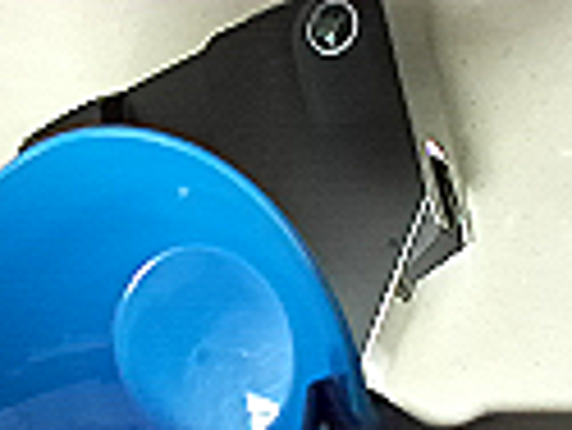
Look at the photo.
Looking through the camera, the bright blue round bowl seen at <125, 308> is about 191 millimeters away.
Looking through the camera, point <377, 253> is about 434 millimeters away.
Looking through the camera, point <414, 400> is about 798 millimeters away.
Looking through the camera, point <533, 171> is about 648 millimeters away.
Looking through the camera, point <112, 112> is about 633 millimeters away.
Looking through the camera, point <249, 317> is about 179 millimeters away.
